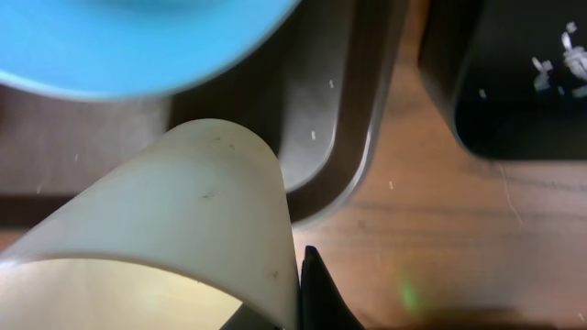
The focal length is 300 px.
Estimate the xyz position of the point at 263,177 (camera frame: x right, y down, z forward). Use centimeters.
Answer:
(-0.9, 0.5, 10.3)

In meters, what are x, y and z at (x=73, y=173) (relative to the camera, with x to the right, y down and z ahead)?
(-0.103, 0.005, 0.140)

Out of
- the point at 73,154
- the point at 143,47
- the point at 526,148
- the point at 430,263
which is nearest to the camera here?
the point at 143,47

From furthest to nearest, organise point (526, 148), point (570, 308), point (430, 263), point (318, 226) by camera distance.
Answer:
point (570, 308), point (430, 263), point (318, 226), point (526, 148)

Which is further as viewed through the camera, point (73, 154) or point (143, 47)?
point (73, 154)

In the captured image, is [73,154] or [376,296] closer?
[73,154]

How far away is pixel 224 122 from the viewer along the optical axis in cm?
12.9

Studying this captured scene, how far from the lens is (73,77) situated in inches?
2.99

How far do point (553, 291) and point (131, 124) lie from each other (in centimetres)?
29.6

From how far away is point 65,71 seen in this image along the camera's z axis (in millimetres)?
76

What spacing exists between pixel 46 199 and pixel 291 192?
12.2cm

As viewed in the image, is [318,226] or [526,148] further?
[318,226]

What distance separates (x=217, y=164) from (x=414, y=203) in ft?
0.39

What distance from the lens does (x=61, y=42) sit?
7.9cm

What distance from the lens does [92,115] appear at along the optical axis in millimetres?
125

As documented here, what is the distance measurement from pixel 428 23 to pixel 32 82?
5.06 inches

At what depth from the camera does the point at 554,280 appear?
208 mm

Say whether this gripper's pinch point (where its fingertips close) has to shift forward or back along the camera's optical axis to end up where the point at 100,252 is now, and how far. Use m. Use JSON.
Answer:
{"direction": "back", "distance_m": 0.042}

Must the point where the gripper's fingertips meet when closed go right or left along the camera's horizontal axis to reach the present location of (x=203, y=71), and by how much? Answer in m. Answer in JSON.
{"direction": "left", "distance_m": 0.022}

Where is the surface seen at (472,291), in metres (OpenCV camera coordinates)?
(0.129, 0.091, 0.209)

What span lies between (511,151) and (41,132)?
0.630ft

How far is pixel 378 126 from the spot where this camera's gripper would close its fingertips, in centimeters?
7.4

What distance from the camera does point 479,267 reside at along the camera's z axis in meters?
0.20

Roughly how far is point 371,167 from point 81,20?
0.414 ft

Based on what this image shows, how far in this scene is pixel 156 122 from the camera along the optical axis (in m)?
0.13

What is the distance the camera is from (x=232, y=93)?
4.86 inches

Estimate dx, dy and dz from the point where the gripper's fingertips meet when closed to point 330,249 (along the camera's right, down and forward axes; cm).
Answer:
(2.4, 1.7, 8.4)
